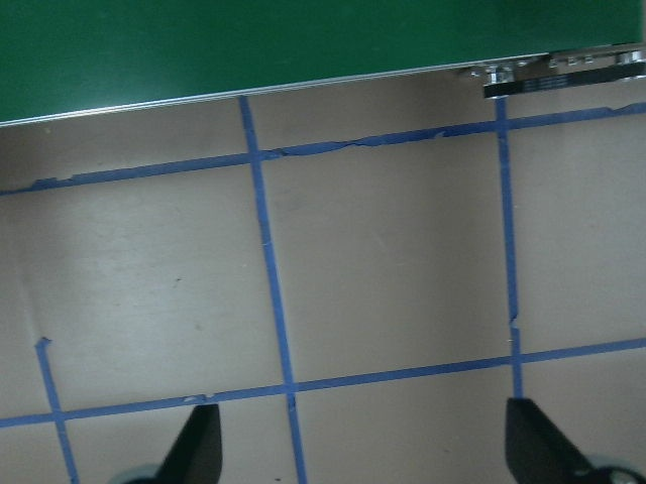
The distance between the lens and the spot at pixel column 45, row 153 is 44.4cm.
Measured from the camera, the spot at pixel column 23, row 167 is 44.6cm away.
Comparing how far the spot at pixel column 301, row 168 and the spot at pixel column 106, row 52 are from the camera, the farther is the spot at pixel column 301, row 168.
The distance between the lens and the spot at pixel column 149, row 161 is 44.8cm.
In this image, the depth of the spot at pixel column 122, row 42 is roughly 35.8cm.
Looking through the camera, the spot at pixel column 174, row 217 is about 45.8cm away.
